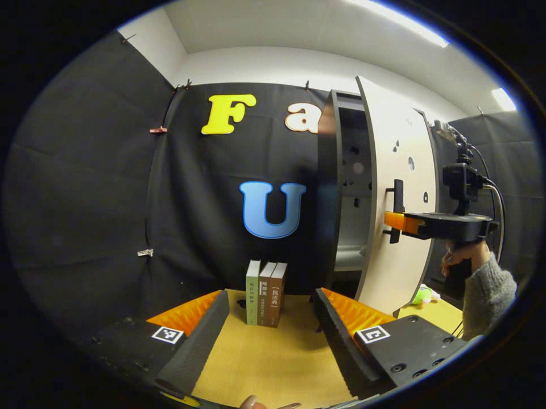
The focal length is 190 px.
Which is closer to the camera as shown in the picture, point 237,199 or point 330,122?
point 330,122

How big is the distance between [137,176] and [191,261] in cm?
55.2

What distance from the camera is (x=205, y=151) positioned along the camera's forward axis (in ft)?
2.756

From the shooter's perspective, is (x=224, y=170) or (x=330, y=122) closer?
(x=330, y=122)

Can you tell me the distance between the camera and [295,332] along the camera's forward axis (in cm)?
51.3

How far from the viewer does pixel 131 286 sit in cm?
55.0

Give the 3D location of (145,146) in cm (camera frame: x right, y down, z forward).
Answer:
(-60.1, -31.7, 66.5)

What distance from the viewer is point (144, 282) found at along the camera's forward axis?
0.647 m

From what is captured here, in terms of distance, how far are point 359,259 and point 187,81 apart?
1.409m

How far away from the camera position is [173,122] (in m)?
0.786

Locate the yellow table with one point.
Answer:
(266, 363)

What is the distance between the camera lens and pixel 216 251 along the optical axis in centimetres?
86.4

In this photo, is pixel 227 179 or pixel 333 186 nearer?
pixel 333 186

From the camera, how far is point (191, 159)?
822mm

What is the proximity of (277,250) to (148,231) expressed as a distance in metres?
0.666

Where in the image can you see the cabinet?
(343, 187)

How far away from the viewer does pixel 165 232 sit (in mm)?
796

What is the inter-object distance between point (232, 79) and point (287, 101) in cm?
39.0

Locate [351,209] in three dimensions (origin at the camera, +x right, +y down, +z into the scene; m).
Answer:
(0.352, 0.024, 0.766)
